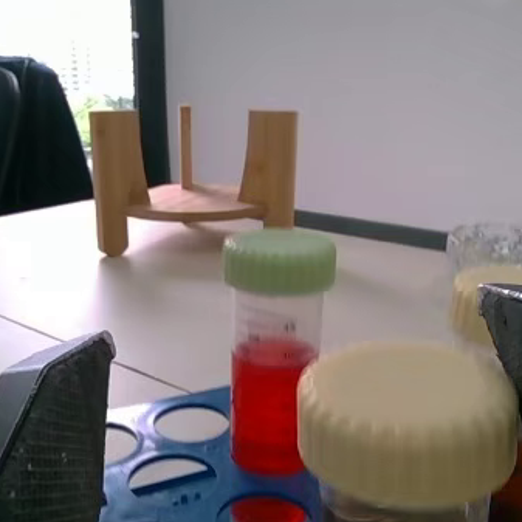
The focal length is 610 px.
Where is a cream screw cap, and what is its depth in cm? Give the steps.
Position in the image: (406, 425)
Edge pixels: (299, 426), (515, 426)
Apparent size = 515 - 299 = 216 px
Real size ~ 3.0 cm
Depth = focal length * real size / apparent size = 610 * 3.0 / 216 = 8.5 cm
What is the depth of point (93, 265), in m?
0.556
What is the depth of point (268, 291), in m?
0.173
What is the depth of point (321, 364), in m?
0.099
